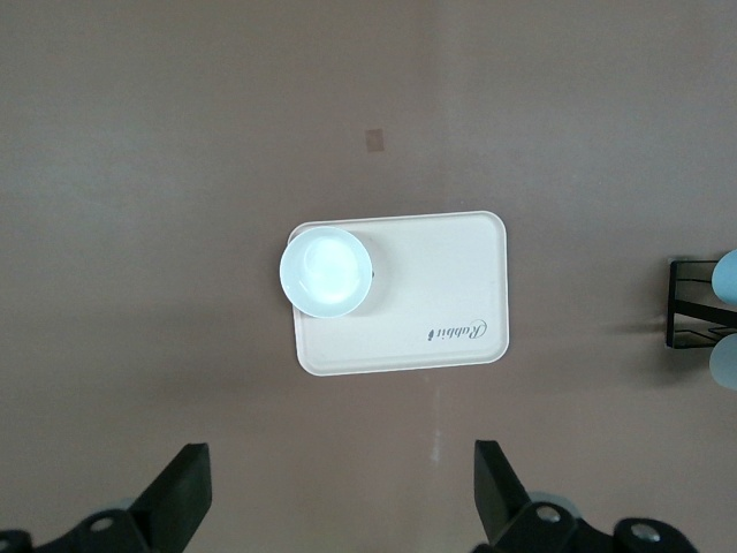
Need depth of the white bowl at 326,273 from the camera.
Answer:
24.1 inches
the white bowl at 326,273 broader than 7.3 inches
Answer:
No
